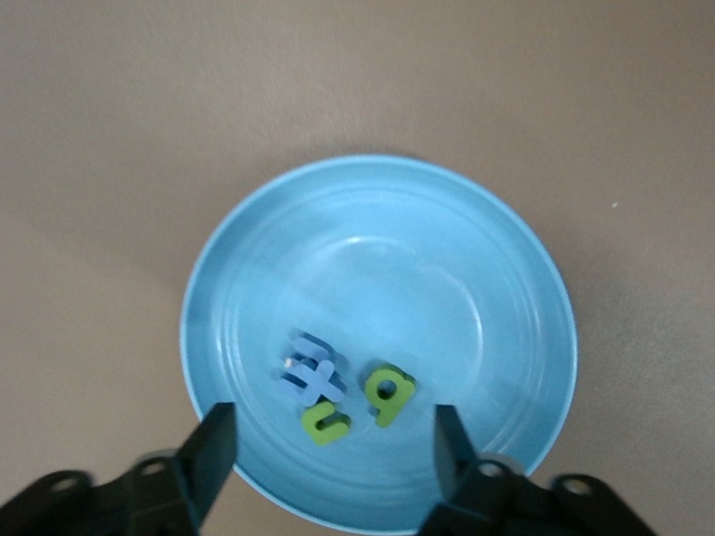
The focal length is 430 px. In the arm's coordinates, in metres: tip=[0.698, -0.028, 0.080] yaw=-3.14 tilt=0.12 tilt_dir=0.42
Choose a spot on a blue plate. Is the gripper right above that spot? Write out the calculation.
Blue plate: at (388, 257)
Spot straight below the gripper: (357, 366)
Offset right in the image: about 0.018 m
Offset up in the image: about 0.061 m
Image right, in the arm's axes = (cos(yaw), sin(yaw)) = (cos(-3.14), sin(-3.14)) = (-1.000, -0.002)
Image up, in the arm's axes = (-sin(yaw), cos(yaw)) = (0.002, -1.000)
Move = offset right * image right + offset up * image up = 0.018 * (-1.000, -0.002) + 0.061 * (0.002, -1.000) = (-0.018, -0.061) m
Target = tip + move = (0.698, -0.028) + (-0.018, -0.061) = (0.680, -0.089) m
Length of the move = sqrt((-0.018)^2 + (-0.061)^2) = 0.064 m
Lined up (within 0.02 m)? 0.064 >= 0.02, so no
